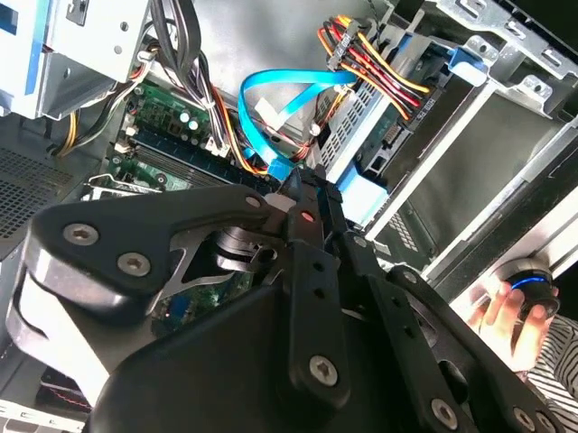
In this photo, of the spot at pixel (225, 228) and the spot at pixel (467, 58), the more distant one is the spot at pixel (467, 58).
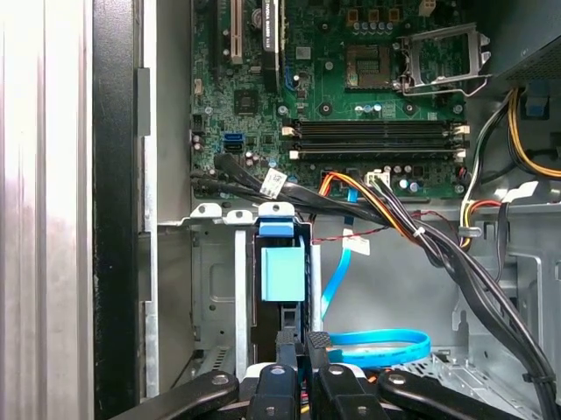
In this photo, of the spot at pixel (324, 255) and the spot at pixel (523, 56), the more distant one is the spot at pixel (324, 255).
